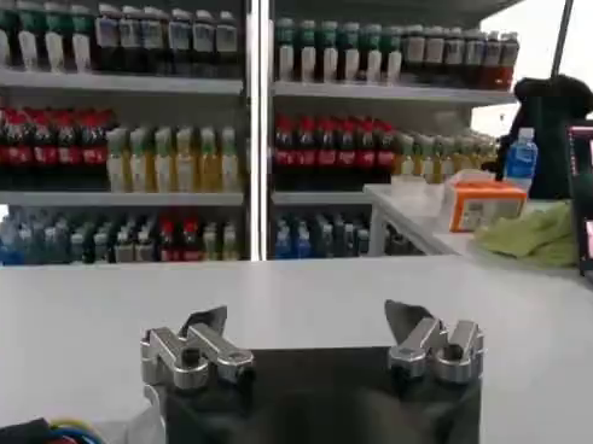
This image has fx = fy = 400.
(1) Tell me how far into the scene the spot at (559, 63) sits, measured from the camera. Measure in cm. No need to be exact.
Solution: ~129 centimetres
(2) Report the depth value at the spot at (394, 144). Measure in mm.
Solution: ~1407 millimetres
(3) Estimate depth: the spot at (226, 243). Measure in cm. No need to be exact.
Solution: ~139 centimetres
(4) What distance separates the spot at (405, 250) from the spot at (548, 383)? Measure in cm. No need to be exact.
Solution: ~111 centimetres
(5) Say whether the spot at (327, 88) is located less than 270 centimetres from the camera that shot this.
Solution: yes
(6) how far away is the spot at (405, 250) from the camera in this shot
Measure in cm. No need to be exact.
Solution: ~147 centimetres
